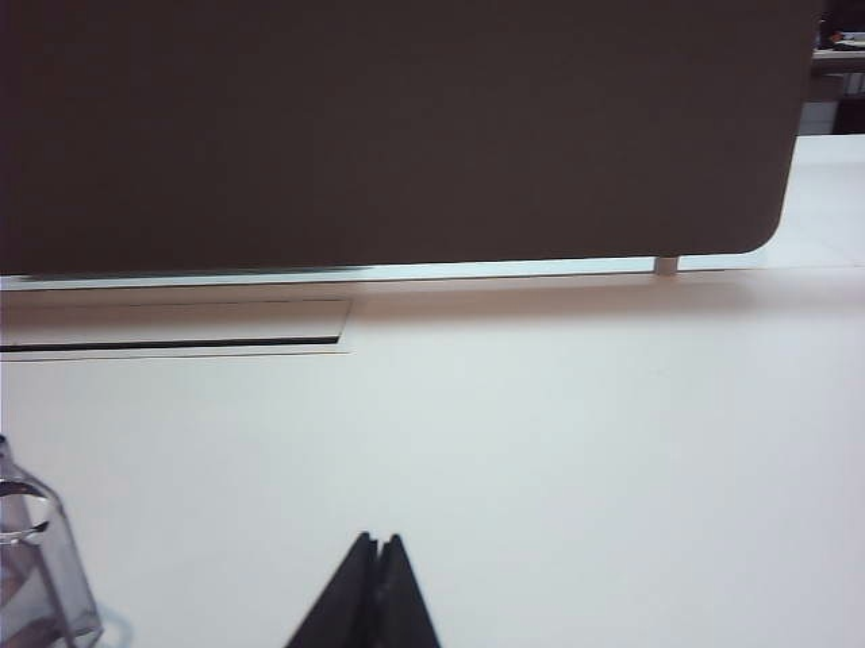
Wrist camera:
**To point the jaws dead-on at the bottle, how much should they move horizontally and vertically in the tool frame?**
Left: 5.2 inches / down: 5.4 inches

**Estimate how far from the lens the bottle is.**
9.1 inches

